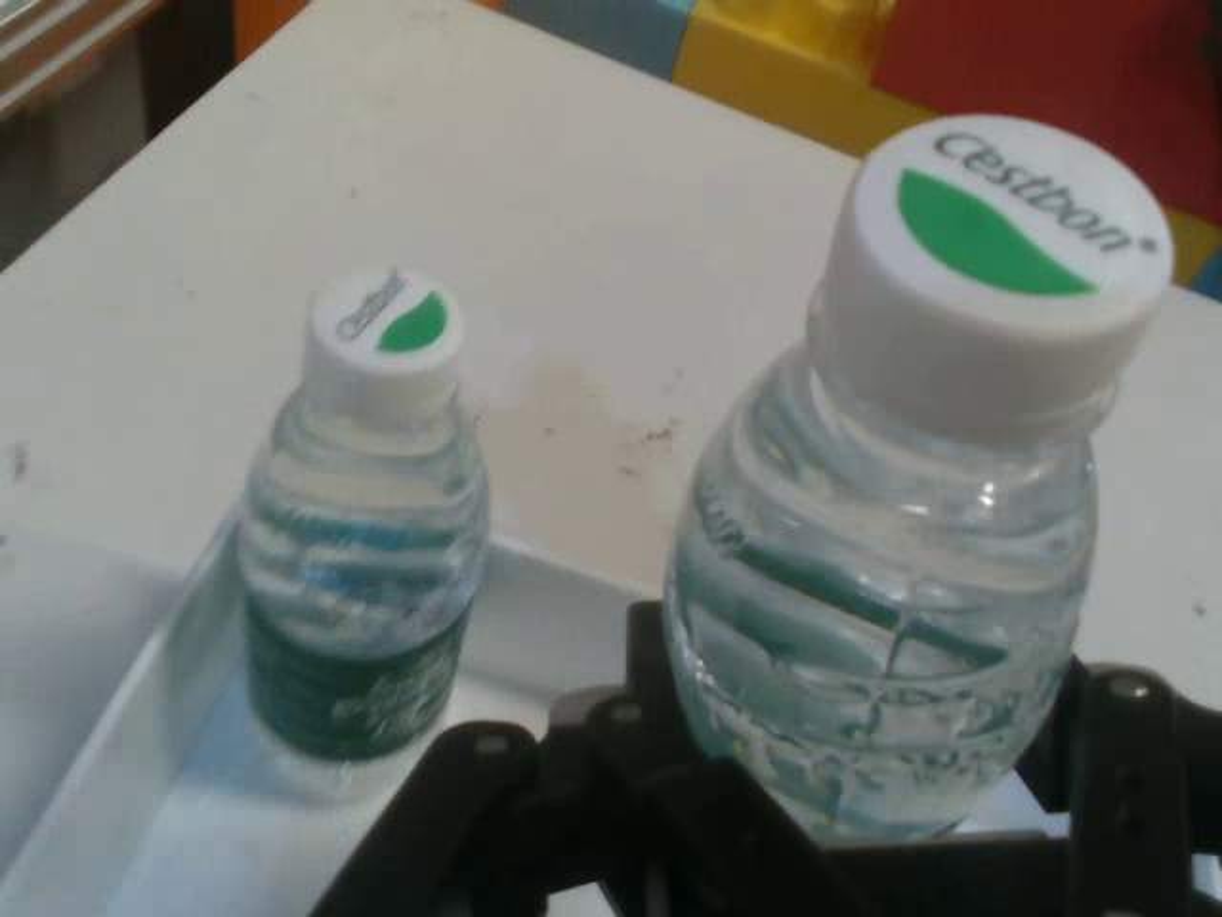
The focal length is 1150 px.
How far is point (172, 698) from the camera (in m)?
0.319
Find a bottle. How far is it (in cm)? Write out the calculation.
Position in the image: (363, 526)
Endpoints: (239, 533), (487, 533)
Span in the image = 487 - 239 = 248 px
True span ~ 5.8 cm
Depth = focal length * true span / span in the image = 1150 * 5.8 / 248 = 26.9 cm
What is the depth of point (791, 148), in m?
0.654
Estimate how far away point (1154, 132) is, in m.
0.783
